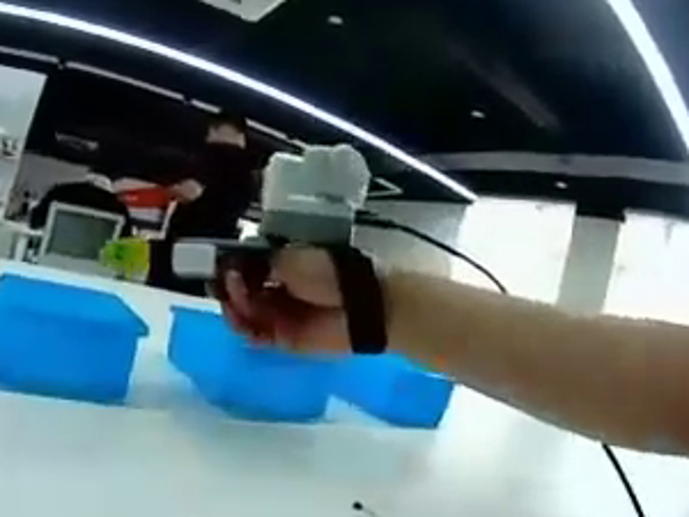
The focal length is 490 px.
- Which is nearer to the camera, would you say: pixel <386, 65> or pixel <442, 173>? Return JSON.
- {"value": "pixel <386, 65>"}
- How far from the camera would you say pixel <152, 380> is in centimetres? Return JSON.
- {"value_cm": 38}
- What's the camera depth reading for pixel <350, 196> in centimetres? Return JSON.
- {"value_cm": 34}
- Of the two, pixel <315, 40> and pixel <141, 345>, which is closest to the camera? Return JSON.
- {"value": "pixel <141, 345>"}
- Camera-to-pixel <217, 47> range in centimetres? Return JSON.
- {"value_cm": 360}
- Give me the direct distance from pixel <386, 65> to pixel <217, 47>. In centimetres, please. Return JSON.
- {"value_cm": 135}
